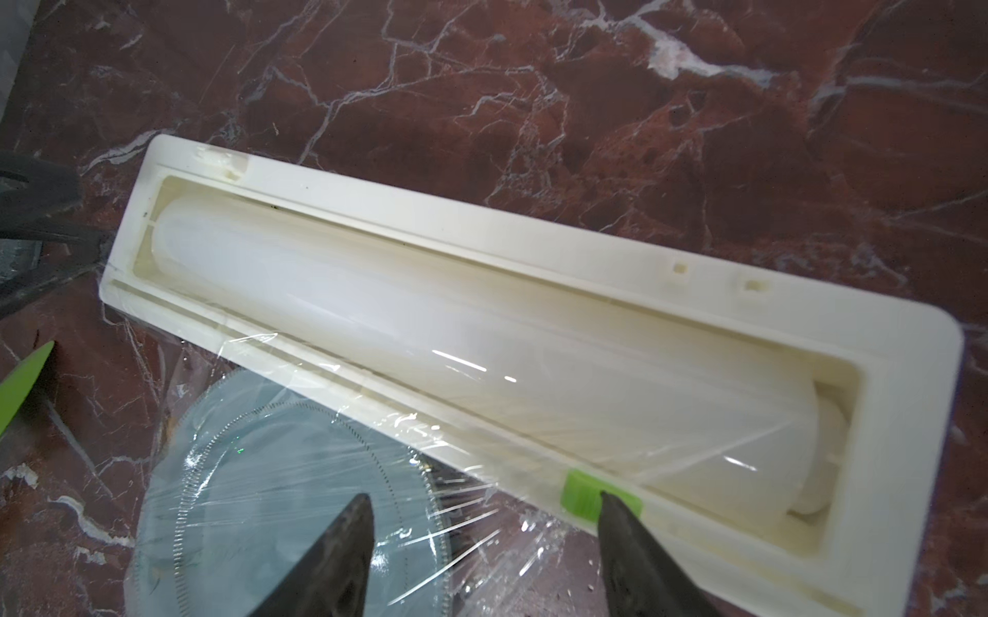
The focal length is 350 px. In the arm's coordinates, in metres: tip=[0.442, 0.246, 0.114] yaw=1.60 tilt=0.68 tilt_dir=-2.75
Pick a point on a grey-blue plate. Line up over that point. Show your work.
Grey-blue plate: at (256, 512)
Going straight down, the gripper lands at: (535, 441)
Gap right in the image ~ -0.173 m
Gap up in the image ~ -0.047 m
Image right, in the arm's axes = (cos(yaw), sin(yaw)) = (cos(1.60), sin(1.60)) = (-0.029, 1.000)
Image up, in the arm's axes = (-sin(yaw), cos(yaw)) = (-1.000, -0.029)
Move = gap right * image right + gap up * image up = -0.173 * (-0.029, 1.000) + (-0.047) * (-1.000, -0.029) = (0.052, -0.172) m
Goal = tip + move = (0.442, 0.246) + (0.052, -0.172) = (0.494, 0.074) m
Distance to move = sqrt(0.052**2 + (-0.172)**2) = 0.180 m
Lined up to begin with (within 0.02 m)? 0.180 >= 0.02, so no
